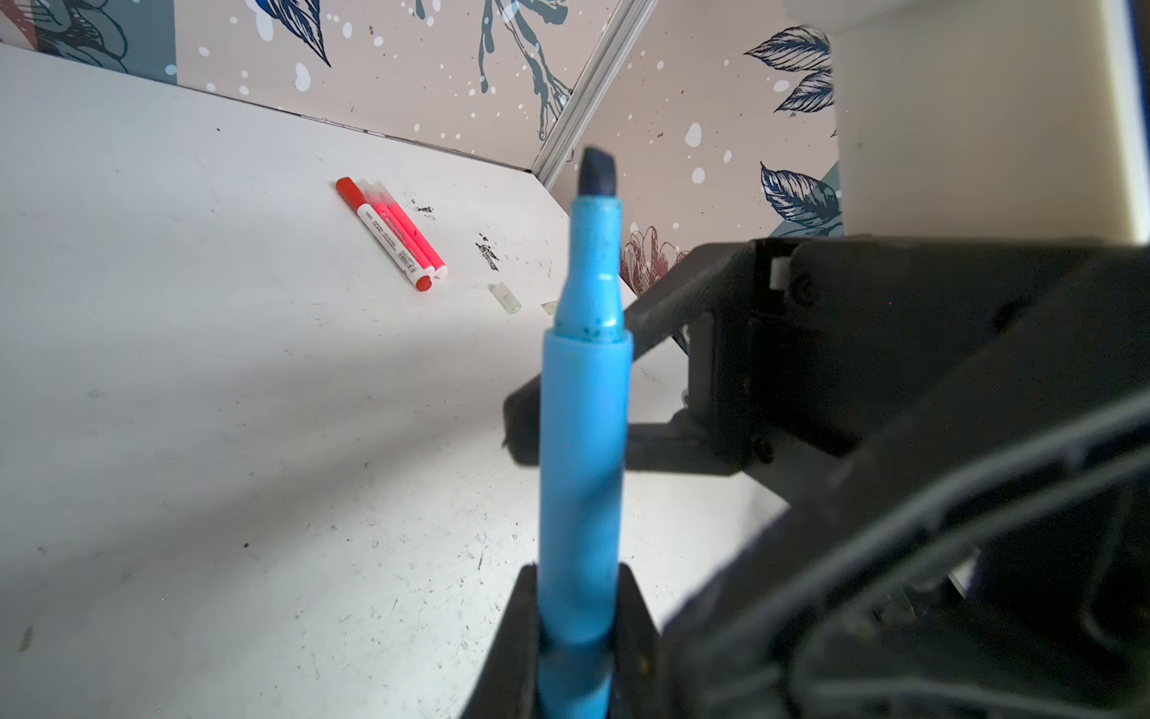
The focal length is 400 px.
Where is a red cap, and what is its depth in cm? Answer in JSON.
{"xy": [345, 183], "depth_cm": 41.7}
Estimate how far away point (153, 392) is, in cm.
22.4
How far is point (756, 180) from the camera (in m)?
0.630
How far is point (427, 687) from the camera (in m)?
0.212
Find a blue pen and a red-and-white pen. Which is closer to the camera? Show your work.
Blue pen: at (584, 387), depth ~ 6.1 cm
Red-and-white pen: at (417, 275), depth ~ 39.2 cm
Depths: 6.1 < 39.2
Closer: blue pen
